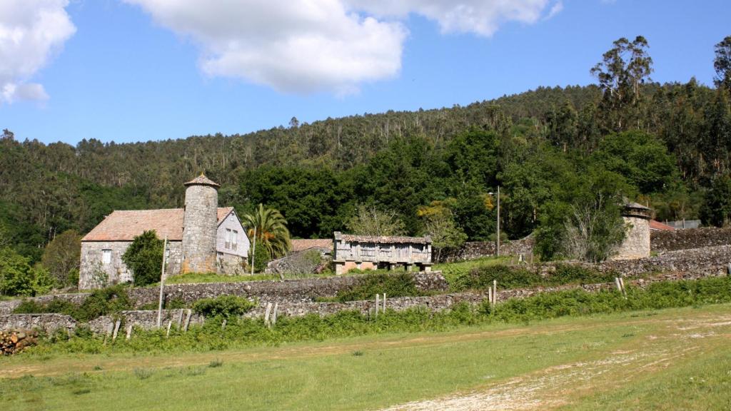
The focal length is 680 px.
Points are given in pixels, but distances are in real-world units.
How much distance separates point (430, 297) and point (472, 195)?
133 feet

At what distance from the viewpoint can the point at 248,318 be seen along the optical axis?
1389 inches

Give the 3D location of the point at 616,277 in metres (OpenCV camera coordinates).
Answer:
(13.24, 3.82, 36.00)

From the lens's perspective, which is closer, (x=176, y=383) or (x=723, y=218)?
(x=176, y=383)

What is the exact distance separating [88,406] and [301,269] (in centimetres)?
3481

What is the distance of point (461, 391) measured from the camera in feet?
57.9

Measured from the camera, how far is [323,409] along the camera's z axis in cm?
1670

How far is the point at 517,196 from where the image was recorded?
69438 millimetres

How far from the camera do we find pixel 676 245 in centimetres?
5447

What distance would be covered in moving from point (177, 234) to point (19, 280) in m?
12.4

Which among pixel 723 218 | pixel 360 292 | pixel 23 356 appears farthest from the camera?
pixel 723 218

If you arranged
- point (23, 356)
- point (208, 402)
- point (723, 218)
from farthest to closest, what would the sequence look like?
1. point (723, 218)
2. point (23, 356)
3. point (208, 402)

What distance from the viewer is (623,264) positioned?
39.8 m

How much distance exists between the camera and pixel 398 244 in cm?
5156

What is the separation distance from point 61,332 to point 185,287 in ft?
27.8

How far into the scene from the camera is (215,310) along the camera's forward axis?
35562 millimetres

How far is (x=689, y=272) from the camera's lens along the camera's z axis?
1435 inches

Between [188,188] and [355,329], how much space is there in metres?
24.8

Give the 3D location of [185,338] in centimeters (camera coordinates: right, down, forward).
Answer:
(-859, 637, 3266)

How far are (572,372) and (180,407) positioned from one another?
34.6 ft

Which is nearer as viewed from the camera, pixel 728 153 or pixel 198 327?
pixel 198 327

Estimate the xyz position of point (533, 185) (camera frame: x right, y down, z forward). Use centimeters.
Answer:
(1736, -210, 7044)
